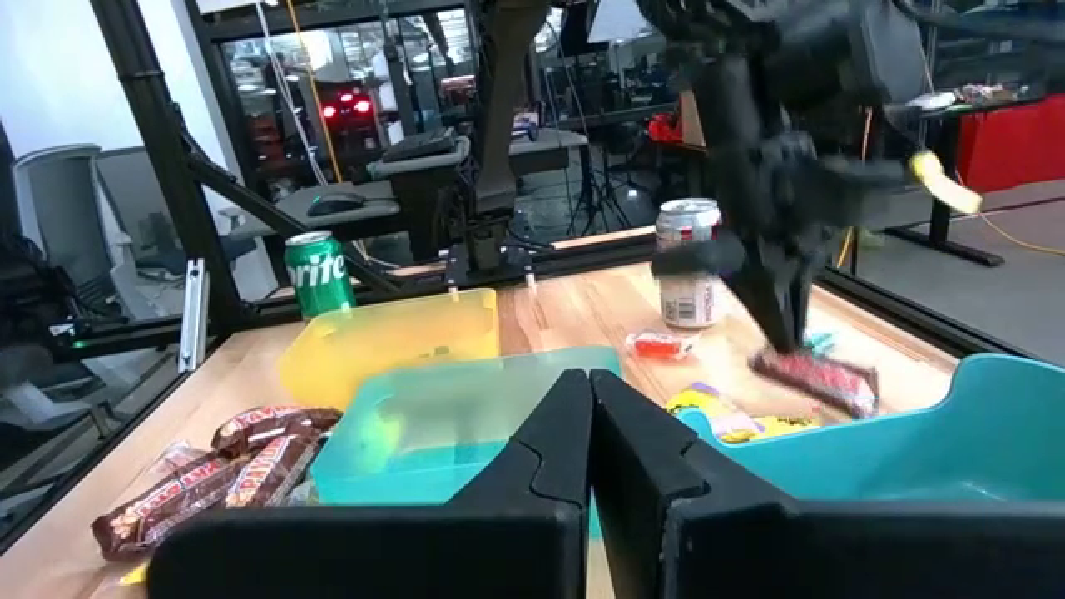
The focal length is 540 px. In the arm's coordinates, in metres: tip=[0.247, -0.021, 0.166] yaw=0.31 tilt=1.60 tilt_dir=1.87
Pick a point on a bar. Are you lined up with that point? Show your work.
Bar: pixel (819, 378)
Going straight down, the gripper lands: below the image
Error right in the image ~ 0.169 m
Error up in the image ~ 0.244 m
Image right, in the arm's axes = (cos(yaw), sin(yaw)) = (cos(0.31), sin(0.31)) = (0.952, 0.305)
Image up, in the arm's axes = (-sin(yaw), cos(yaw)) = (-0.305, 0.952)
Move = error right * image right + error up * image up = 0.169 * (0.952, 0.305) + 0.244 * (-0.305, 0.952) = (0.086, 0.284) m
New position = tip + move = (0.247, -0.021) + (0.086, 0.284) = (0.333, 0.263) m
Length of the move = sqrt(0.086**2 + 0.284**2) = 0.297 m
Lined up (within 0.02 m)? 0.297 >= 0.02, so no
